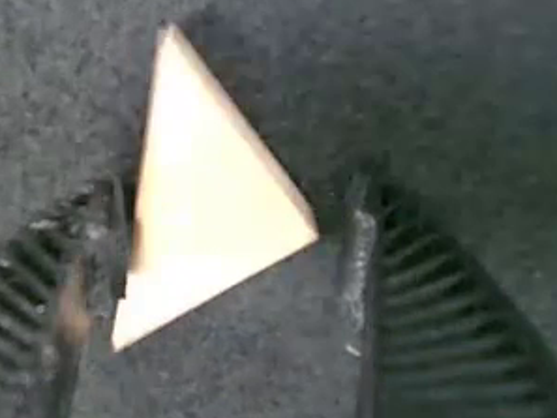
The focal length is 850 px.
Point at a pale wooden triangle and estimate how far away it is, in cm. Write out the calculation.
Position in the image: (222, 212)
Opposite edges: (139, 186), (309, 213)
Size in the image = sqrt((309 - 139)^2 + (213 - 186)^2) = 172 px
Real size: about 2.3 cm
Depth = focal length * real size / size in the image = 850 * 2.3 / 172 = 11.4 cm
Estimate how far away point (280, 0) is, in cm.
10.6
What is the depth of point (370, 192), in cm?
11.5
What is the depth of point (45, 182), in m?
0.12
